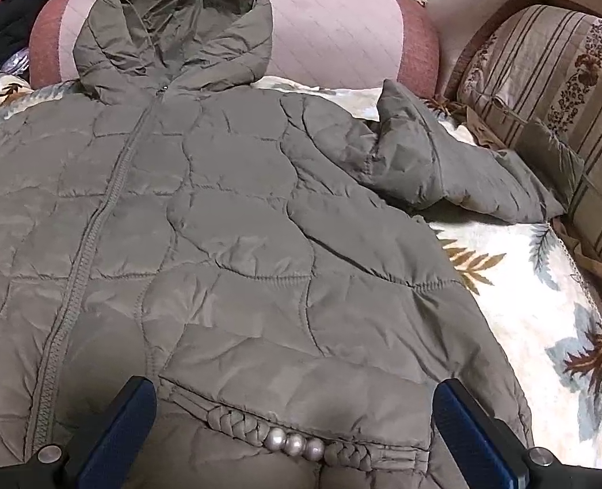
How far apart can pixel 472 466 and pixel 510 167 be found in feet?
1.53

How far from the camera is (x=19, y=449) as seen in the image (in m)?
0.11

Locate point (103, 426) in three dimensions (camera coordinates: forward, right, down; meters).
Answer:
(0.072, -0.051, 0.046)

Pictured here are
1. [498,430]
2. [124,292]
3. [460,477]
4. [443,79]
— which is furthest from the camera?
[443,79]

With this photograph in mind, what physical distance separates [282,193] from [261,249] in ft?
0.28

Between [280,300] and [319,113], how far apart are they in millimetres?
278

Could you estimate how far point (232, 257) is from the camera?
22.0 centimetres

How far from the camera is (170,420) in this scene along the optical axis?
0.14 meters

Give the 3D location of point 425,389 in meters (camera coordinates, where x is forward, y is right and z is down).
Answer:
(0.172, 0.069, 0.077)

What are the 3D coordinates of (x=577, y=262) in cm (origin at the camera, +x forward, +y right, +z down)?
(33.9, 34.2, 1.2)

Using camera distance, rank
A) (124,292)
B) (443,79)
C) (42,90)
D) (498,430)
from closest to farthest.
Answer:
(498,430) < (124,292) < (42,90) < (443,79)

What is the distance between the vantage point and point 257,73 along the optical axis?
454 mm

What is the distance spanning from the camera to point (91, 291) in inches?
7.34

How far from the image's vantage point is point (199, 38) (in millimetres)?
476

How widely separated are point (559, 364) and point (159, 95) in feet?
1.69

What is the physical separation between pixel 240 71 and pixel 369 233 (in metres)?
0.32

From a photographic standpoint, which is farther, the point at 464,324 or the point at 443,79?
the point at 443,79

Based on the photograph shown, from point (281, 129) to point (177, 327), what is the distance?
0.866 feet

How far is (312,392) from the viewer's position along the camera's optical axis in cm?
15.8

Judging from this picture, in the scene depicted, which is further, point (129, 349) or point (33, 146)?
point (33, 146)

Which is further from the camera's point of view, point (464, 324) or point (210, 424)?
point (464, 324)

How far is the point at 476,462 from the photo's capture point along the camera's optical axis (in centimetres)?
7.1

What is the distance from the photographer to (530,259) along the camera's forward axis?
12.92 inches
